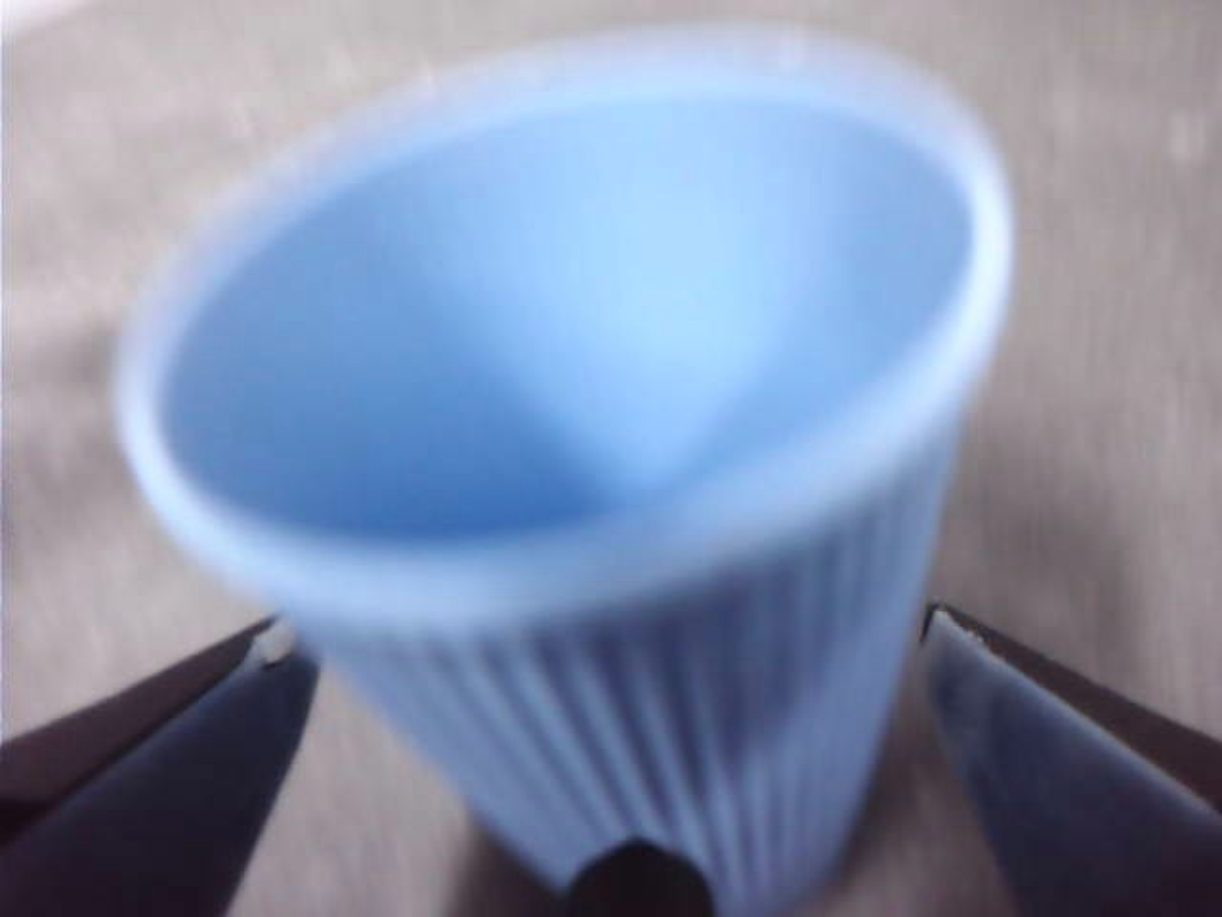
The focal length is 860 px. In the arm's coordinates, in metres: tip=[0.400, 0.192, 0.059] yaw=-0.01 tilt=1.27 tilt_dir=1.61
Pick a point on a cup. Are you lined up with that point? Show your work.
Cup: pixel (562, 386)
Going straight down, the gripper lands at: (655, 768)
Gap right in the image ≈ -0.004 m
Gap up in the image ≈ 0.018 m
Image right, in the arm's axes = (cos(yaw), sin(yaw)) = (cos(-0.01), sin(-0.01)) = (1.000, -0.010)
Image up, in the arm's axes = (-sin(yaw), cos(yaw)) = (0.010, 1.000)
Move = gap right × image right + gap up × image up = -0.004 × (1.000, -0.010) + 0.018 × (0.010, 1.000) = (-0.004, 0.018) m
Target = tip + move = (0.400, 0.192) + (-0.004, 0.018) = (0.396, 0.210) m
Length of the move = √((-0.004)² + 0.018²) = 0.018 m
Lined up (within 0.02 m)? 0.018 < 0.02, so yes
